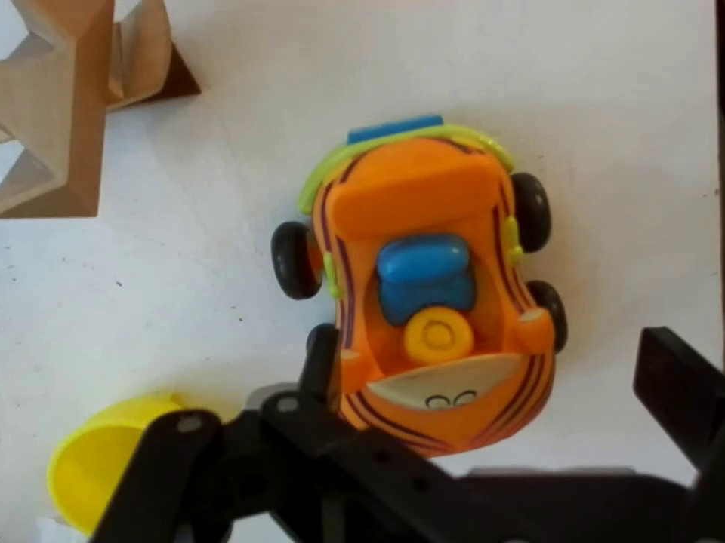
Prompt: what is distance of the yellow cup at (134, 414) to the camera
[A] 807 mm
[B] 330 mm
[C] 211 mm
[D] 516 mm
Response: C

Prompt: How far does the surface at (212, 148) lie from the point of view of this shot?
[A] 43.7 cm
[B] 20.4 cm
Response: B

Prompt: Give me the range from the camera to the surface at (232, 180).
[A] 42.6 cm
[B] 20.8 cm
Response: B

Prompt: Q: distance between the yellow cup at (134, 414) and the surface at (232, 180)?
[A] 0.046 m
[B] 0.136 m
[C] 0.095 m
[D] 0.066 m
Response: C

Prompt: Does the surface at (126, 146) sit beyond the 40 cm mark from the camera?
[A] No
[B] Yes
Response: A

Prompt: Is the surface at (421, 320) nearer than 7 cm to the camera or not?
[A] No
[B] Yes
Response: A

